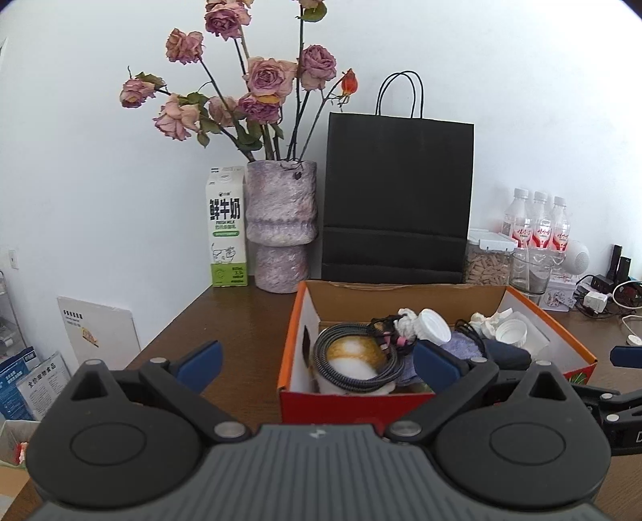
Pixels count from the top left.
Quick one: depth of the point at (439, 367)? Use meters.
0.108 m.
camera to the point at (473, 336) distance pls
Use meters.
0.280 m.
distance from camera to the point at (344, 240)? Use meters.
0.513 m.
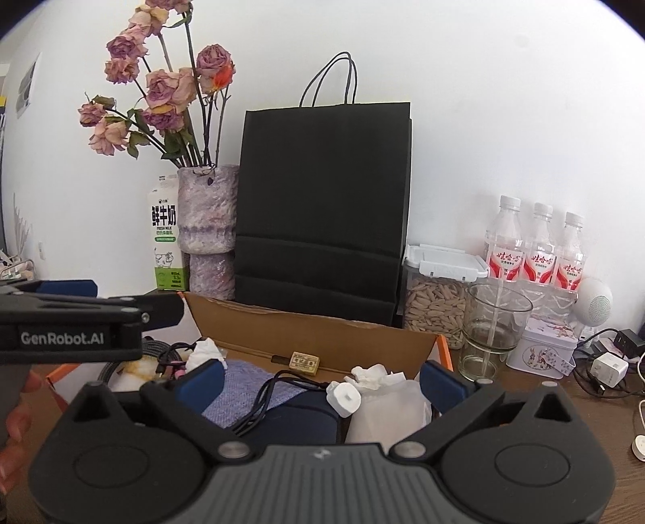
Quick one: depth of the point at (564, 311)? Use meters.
0.372 m.
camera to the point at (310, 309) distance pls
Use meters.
0.446 m.
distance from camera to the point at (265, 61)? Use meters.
0.436 m.
